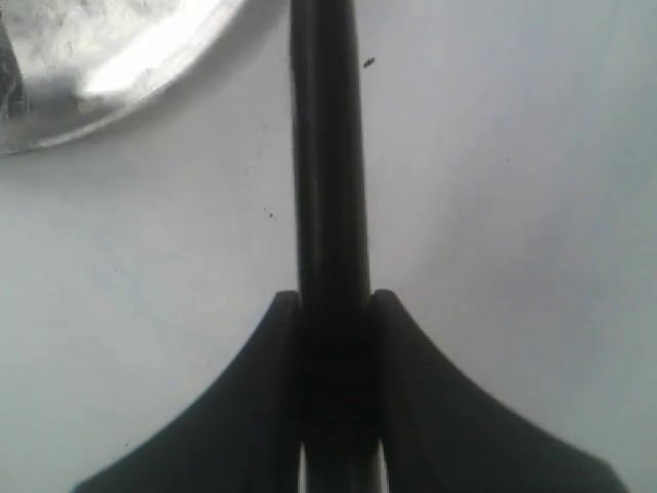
**Question:** So how far away from us is the spot at pixel [507, 121] in this picture? Use millimetres.
**Answer:** approximately 181 millimeters

**Question:** If I'm looking through this camera, how far away is the spot at pixel [391, 112]? Use millimetres.
**Answer:** approximately 182 millimeters

**Question:** Has the spot at pixel [591, 275] got more than 300 millimeters of space between it and the camera? Write 1 for yes and 0 for no.
**Answer:** 0

**Question:** depth of the spot at pixel [517, 91]
Use millimetres.
**Answer:** approximately 179 millimeters

**Question:** i need the depth for the spot at pixel [569, 404]
Use millimetres.
**Answer:** approximately 204 millimeters

**Question:** For this image, determine the depth of the spot at pixel [554, 326]. Use millimetres.
**Answer:** approximately 197 millimeters

